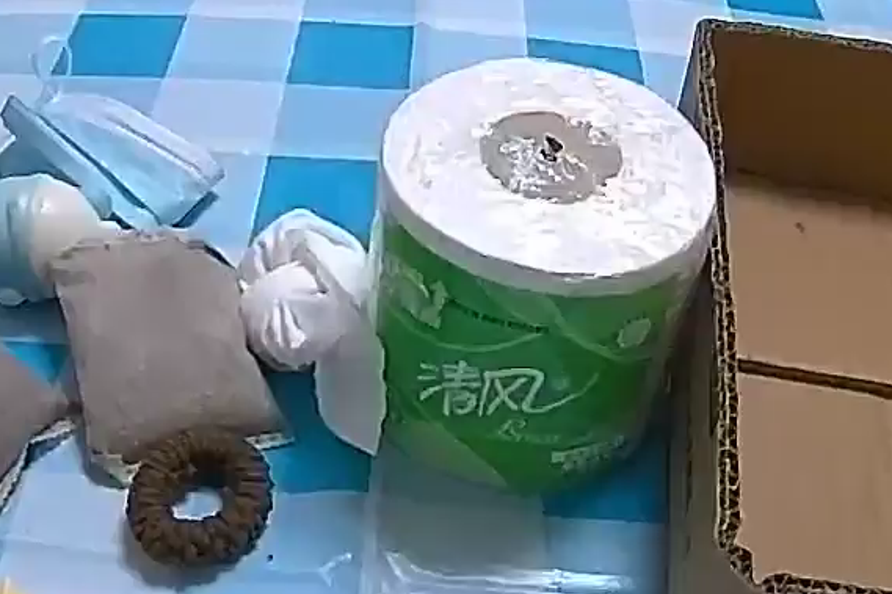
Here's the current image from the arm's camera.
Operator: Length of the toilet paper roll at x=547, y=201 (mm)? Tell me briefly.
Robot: Probably 131 mm.
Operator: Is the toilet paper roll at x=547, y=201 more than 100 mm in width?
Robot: no
